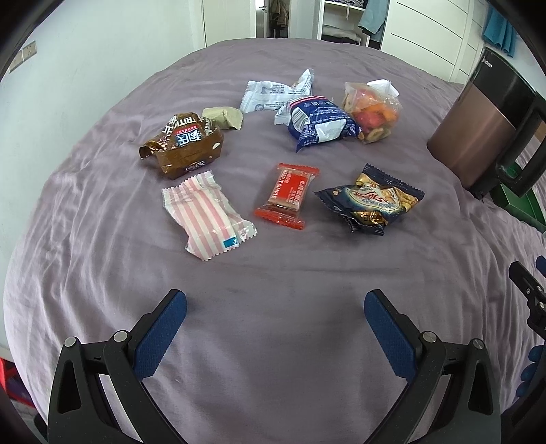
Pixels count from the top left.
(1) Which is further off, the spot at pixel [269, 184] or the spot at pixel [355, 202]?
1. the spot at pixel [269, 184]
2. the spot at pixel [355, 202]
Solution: 1.
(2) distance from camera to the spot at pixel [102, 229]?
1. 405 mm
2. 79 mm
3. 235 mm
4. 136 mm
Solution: 4.
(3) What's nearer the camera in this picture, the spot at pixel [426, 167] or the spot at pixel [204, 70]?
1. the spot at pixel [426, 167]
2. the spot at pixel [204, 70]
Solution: 1.
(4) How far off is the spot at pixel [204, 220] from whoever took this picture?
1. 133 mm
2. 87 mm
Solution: 1.
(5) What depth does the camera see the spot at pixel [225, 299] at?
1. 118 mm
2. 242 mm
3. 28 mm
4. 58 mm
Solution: 1.
